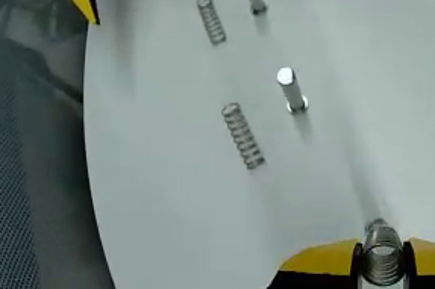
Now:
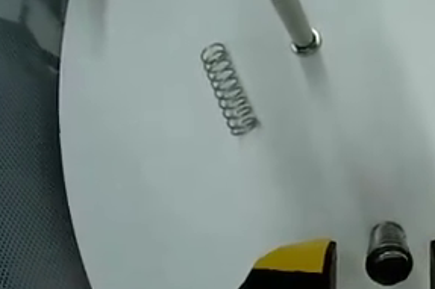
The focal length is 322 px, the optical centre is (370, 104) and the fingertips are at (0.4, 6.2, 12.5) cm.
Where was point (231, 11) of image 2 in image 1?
[239, 76]
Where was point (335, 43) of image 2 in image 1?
[319, 105]
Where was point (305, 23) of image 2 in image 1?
[299, 94]
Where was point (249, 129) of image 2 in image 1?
[257, 165]
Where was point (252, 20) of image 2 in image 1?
[257, 85]
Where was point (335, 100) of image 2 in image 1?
[320, 148]
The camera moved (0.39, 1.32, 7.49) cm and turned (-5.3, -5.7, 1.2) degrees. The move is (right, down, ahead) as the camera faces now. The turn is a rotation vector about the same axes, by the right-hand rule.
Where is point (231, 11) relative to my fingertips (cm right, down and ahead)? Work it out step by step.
In image 1: (239, 76)
Lens distortion: too large to triangulate
Depth ≈ 18.1 cm
Right of the camera ≈ -8.7 cm
Down from the camera ≈ -5.8 cm
Offset = (right, down, depth) - fingertips = (-8.7, -5.8, 18.1) - (0.4, 6.2, 12.5) = (-9.1, -12.0, 5.6) cm
Between the fingers? no
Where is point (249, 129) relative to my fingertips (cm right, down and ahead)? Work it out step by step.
In image 1: (257, 165)
Lens distortion: small
With the camera's turn undone = (257, 165) rotated by (5.3, 5.7, -1.2) degrees = (294, 135)
Shift in x = 294 - 249 = 45 px
Pixels from centre = 294 - 370 = -76 px
Depth = (focal length · move right - pixels from centre · move ahead) / shift = (322 · 0.39 - (-76) · 7.49) / 45 = (125.58 - (-569.24)) / 45 = 694.82 / 45 = 15.4 cm
Right of the camera ≈ -6.1 cm
Down from the camera ≈ 1.3 cm
Offset = (right, down, depth) - fingertips = (-6.1, 1.3, 15.4) - (0.4, 6.2, 12.5) = (-6.5, -4.9, 2.9) cm
Between the fingers? no
